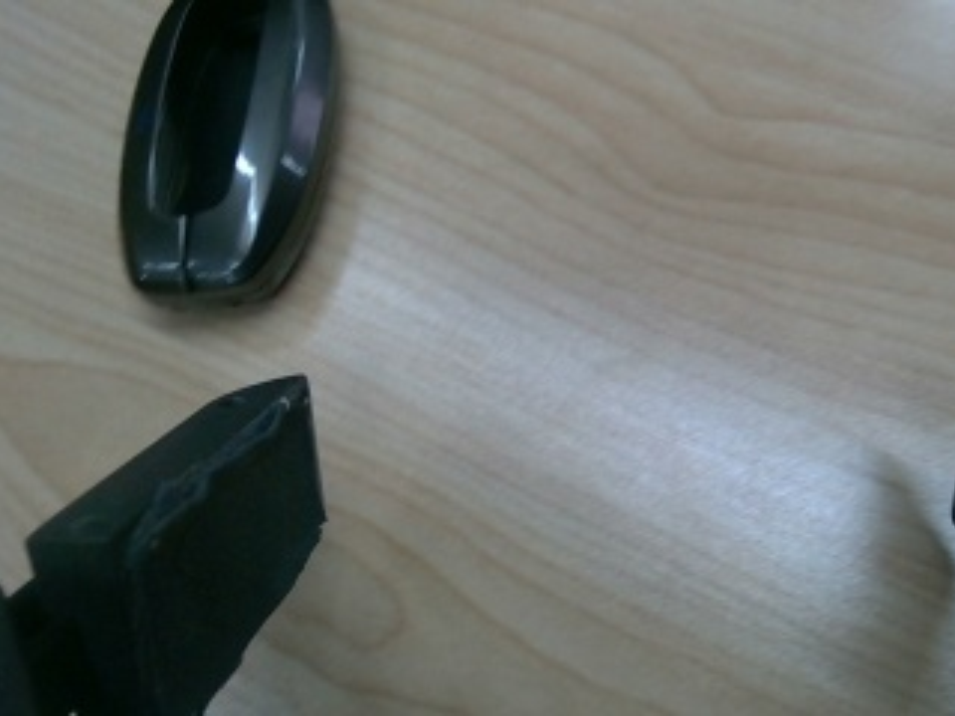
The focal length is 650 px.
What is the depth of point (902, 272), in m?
0.12
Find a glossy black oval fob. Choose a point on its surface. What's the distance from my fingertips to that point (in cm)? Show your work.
Where the fingertips would meet: pixel (628, 407), depth ≈ 11.2 cm
Glossy black oval fob: pixel (228, 126), depth ≈ 13.0 cm
Ahead = object depth - fingertip depth = 13.0 - 11.2 = 1.8 cm
Right of the fingertips ≈ -7.9 cm
Down from the fingertips ≈ -5.5 cm
Straight-line distance = √(ahead² + right² + down²) = √(1.8² + (-7.9)² + (-5.5)²) = 9.8 cm
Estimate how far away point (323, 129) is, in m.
0.13
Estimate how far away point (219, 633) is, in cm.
6.3
